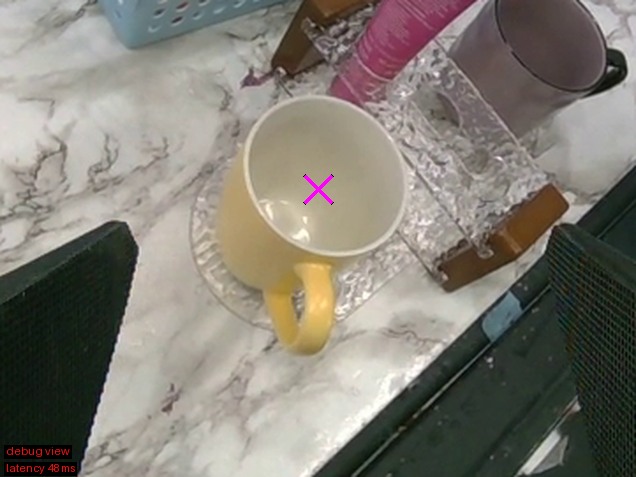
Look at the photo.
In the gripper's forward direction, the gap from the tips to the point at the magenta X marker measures 152 millimetres.
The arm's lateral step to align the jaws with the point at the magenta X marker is 23 millimetres to the left.
